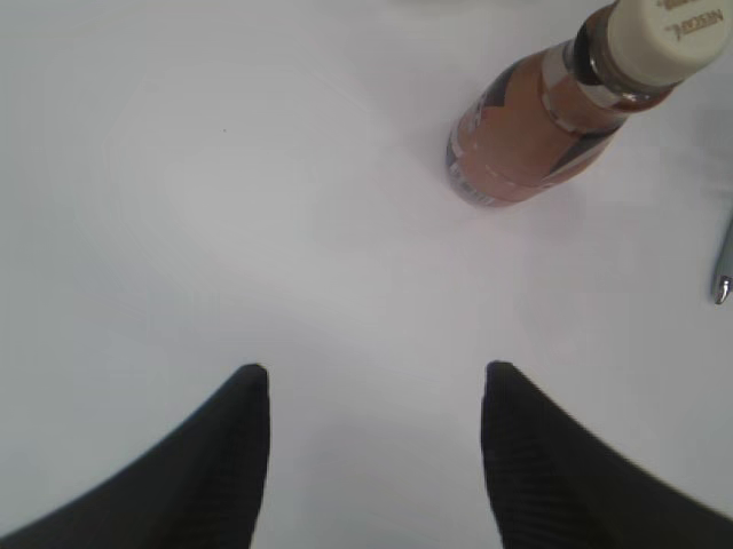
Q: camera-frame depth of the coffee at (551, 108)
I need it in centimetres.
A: 20.9 cm.
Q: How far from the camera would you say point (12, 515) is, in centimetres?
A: 26.5 cm.
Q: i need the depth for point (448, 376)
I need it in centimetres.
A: 30.3 cm.
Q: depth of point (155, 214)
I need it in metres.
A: 0.288 m.
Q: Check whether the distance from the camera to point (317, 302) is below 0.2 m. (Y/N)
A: N.
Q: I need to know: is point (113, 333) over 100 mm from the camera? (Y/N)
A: Y.
